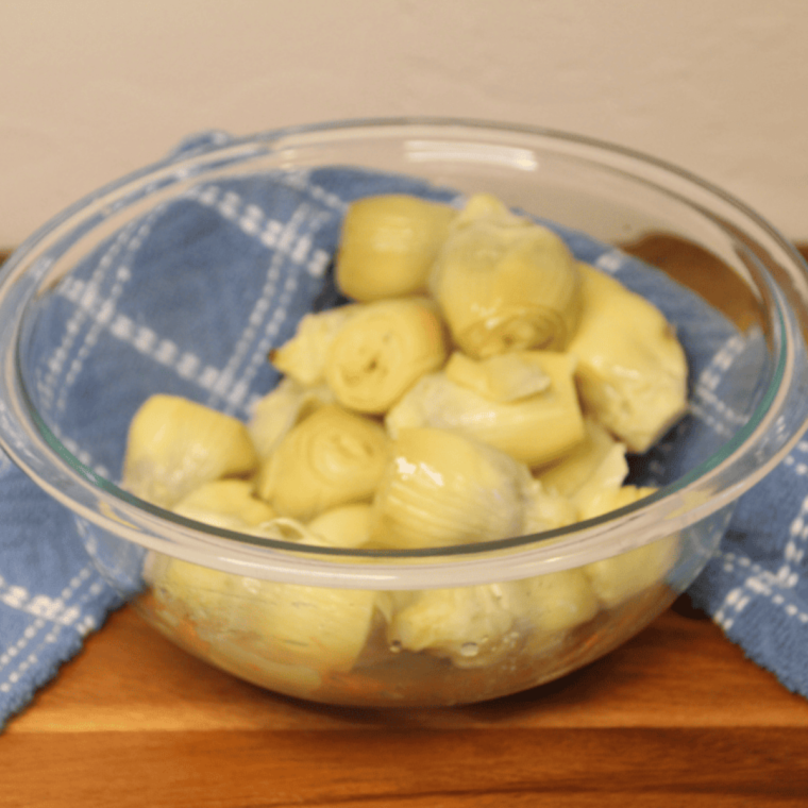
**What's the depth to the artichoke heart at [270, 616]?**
approx. 32.0cm

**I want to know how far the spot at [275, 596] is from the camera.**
approx. 31.6cm

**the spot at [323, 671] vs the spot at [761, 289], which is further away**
the spot at [761, 289]

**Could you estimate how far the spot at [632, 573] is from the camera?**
approx. 32.6cm

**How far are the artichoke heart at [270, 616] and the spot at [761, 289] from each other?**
approx. 18.4cm

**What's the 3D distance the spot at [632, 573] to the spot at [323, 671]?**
approx. 7.8cm

